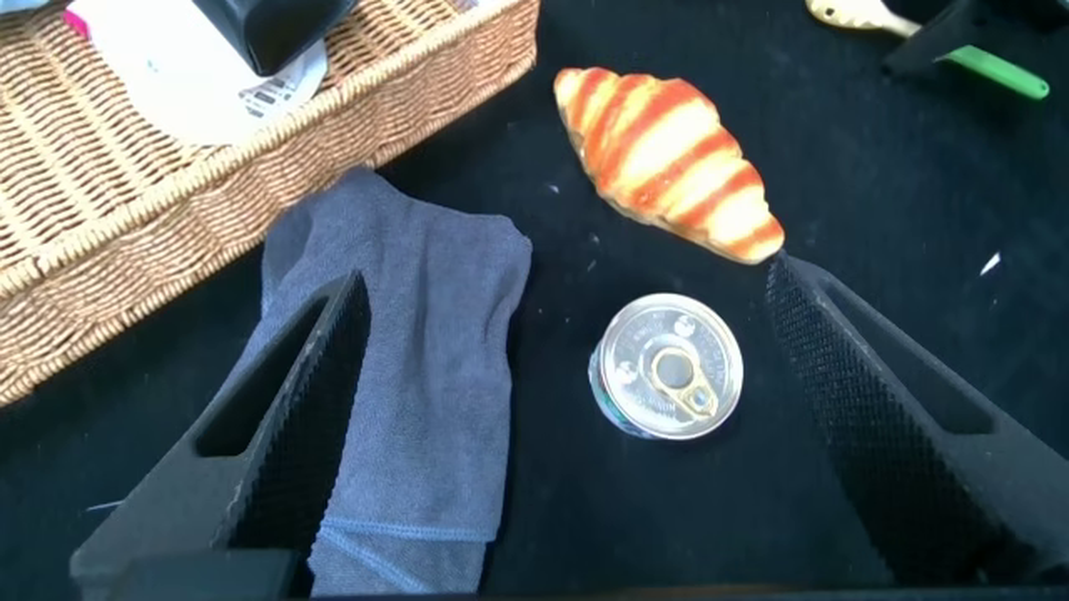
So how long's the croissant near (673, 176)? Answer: Around 4.8 inches, longest side.
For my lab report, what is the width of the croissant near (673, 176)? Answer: About 2.8 inches.
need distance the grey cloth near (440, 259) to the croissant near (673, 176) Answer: Roughly 5.0 inches.
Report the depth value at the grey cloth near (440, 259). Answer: 10.6 inches, roughly.
